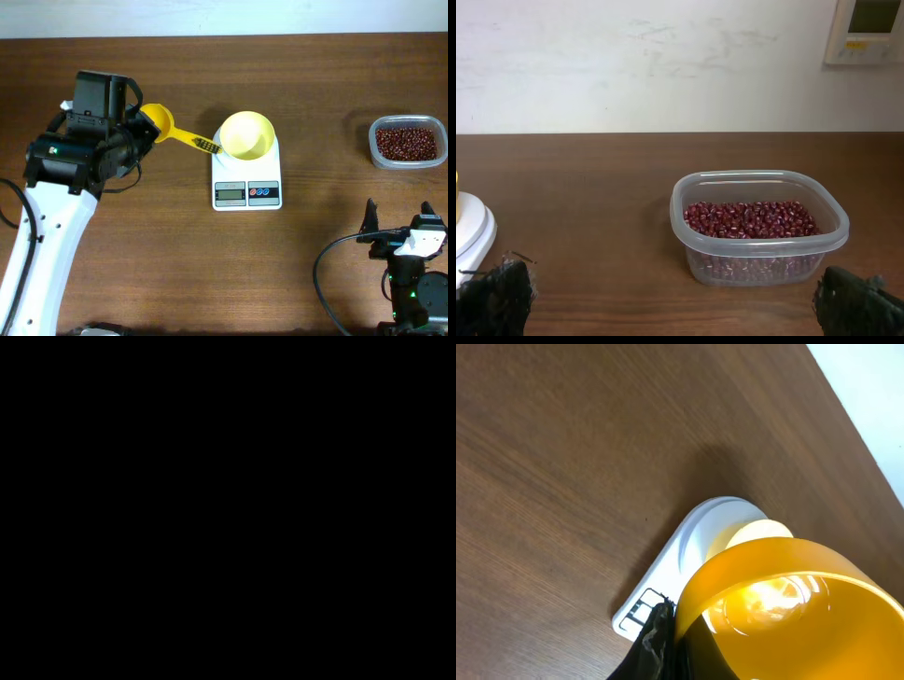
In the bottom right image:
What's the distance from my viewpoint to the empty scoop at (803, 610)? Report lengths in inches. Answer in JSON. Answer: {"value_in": 4.4}
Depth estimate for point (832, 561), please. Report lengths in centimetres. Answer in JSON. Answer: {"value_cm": 8.4}
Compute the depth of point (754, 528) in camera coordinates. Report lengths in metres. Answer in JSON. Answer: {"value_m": 0.327}
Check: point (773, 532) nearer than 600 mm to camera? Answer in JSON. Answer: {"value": true}
